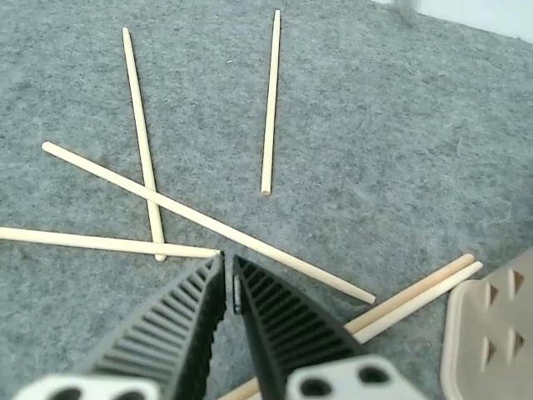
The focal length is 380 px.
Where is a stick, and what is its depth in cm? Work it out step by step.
Position in the image: (112, 177)
Edges: (42, 144), (374, 300)
Size in the image = √((374 - 42)² + (300 - 144)²) = 367 px
Actual size ≈ 20.4 cm
Distance from the camera = focal length × actual size / size in the image = 380 × 20.4 / 367 = 21.1 cm
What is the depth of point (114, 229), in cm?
19.7
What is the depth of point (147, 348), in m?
0.09
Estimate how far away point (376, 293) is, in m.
0.20
